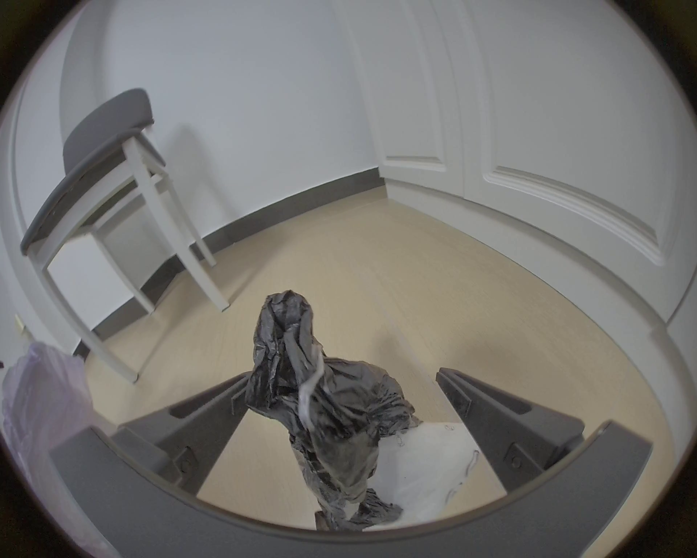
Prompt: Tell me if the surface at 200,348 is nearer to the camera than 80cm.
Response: Yes.

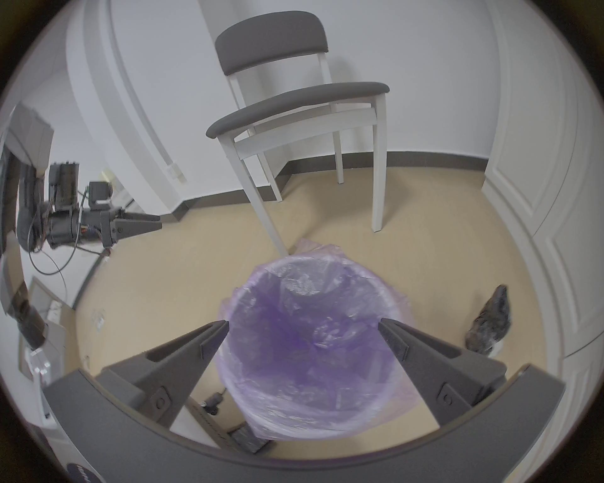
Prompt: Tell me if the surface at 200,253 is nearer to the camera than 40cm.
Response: No.

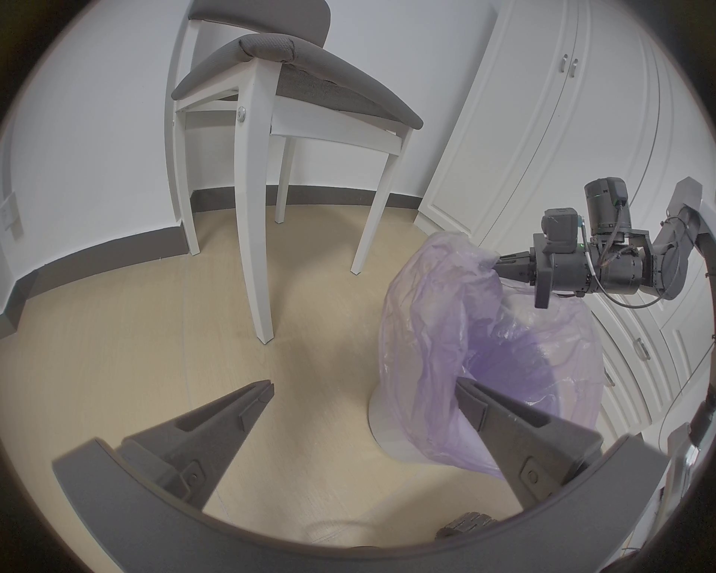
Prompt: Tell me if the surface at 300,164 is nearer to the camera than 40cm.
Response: No.

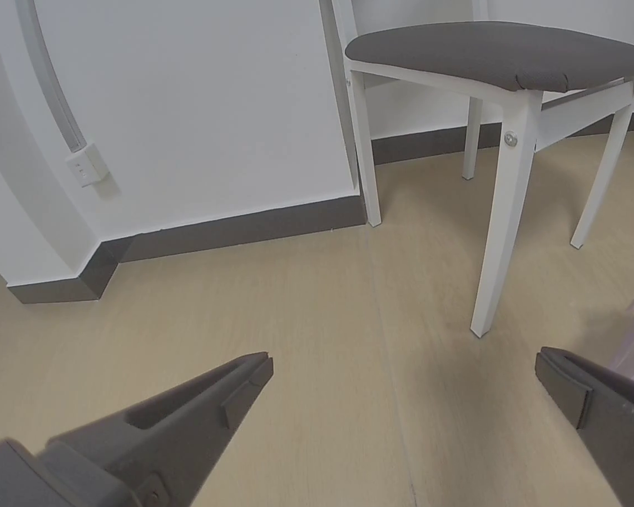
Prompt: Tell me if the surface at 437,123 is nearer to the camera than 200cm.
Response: Yes.

